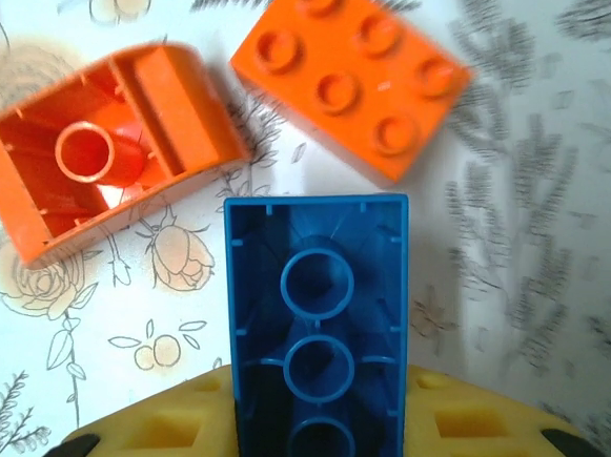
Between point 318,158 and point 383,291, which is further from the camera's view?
point 318,158

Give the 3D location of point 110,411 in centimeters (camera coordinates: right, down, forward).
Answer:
(-5.5, 5.2, 11.5)

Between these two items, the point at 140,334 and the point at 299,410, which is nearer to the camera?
the point at 299,410

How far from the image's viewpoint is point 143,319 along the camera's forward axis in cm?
11.5

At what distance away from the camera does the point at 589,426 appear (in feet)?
0.376

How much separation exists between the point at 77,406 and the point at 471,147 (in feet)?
0.433

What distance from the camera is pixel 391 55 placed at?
93 millimetres

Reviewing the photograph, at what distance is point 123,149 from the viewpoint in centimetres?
9.6

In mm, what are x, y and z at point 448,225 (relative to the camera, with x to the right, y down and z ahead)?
(40, -1, 113)

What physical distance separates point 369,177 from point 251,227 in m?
0.043

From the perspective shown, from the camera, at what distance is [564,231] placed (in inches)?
4.45

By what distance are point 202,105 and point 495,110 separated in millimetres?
79

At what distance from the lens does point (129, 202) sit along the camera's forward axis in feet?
0.298

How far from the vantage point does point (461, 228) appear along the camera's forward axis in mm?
113

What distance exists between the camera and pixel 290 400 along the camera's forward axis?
0.261ft

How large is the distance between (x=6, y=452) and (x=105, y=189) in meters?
0.080
